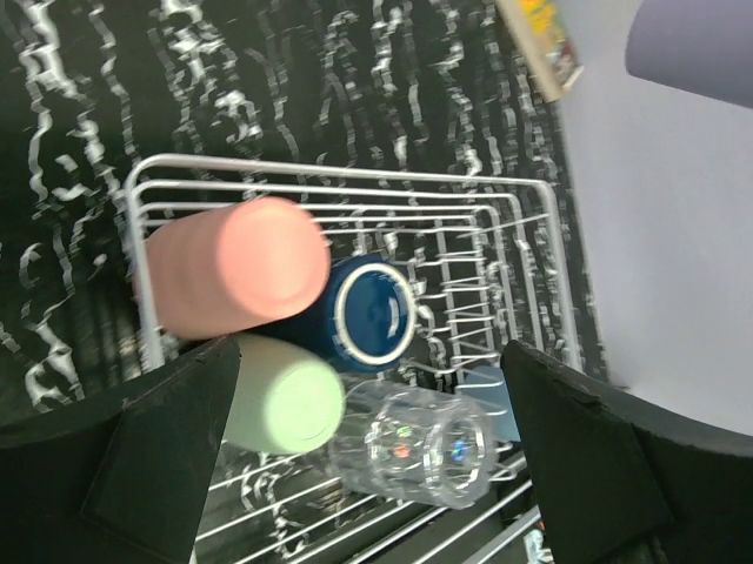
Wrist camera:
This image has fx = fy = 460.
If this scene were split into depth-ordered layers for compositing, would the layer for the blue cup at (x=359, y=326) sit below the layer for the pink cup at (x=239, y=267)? yes
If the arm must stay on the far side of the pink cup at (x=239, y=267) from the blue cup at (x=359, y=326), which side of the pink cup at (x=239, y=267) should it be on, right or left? left
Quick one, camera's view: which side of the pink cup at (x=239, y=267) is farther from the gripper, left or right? left
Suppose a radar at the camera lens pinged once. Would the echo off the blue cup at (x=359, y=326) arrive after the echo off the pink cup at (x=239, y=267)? yes
